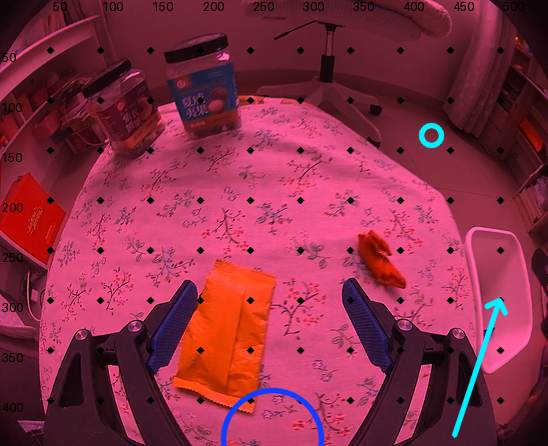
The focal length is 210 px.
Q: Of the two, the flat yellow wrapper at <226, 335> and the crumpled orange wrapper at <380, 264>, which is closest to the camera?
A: That's the flat yellow wrapper.
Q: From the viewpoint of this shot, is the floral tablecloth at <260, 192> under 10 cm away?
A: Nope.
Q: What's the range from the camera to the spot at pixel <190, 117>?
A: 27.0 cm.
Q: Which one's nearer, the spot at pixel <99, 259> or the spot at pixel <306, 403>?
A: Pretty sure it's the spot at pixel <306, 403>.
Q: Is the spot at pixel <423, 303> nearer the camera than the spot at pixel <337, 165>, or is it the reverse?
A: That would be the spot at pixel <423, 303>.
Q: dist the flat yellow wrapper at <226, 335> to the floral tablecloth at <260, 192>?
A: Approximately 16.1 cm.
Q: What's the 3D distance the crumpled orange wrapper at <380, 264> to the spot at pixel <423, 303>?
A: About 7.2 cm, straight-line.
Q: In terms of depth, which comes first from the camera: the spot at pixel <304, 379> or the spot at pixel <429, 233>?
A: The closer one is the spot at pixel <304, 379>.
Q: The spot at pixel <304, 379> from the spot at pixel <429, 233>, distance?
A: Roughly 21.8 cm.
